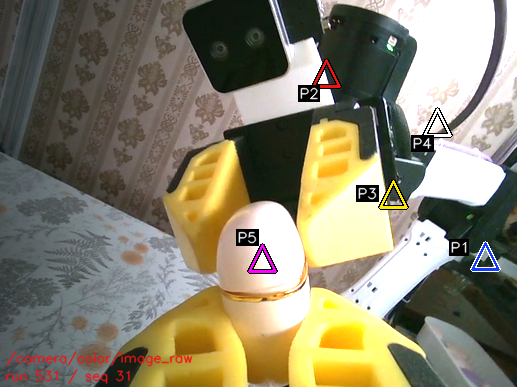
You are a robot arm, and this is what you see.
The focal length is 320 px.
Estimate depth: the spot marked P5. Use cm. It's roughly 7.2 cm from the lens.
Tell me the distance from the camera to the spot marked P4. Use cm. Somewhere near 68.2 cm.
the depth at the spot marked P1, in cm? Approximately 72.3 cm.
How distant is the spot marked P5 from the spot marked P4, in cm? Roughly 74.1 cm in a straight line.
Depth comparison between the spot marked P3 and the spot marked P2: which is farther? I'd go with the spot marked P3.
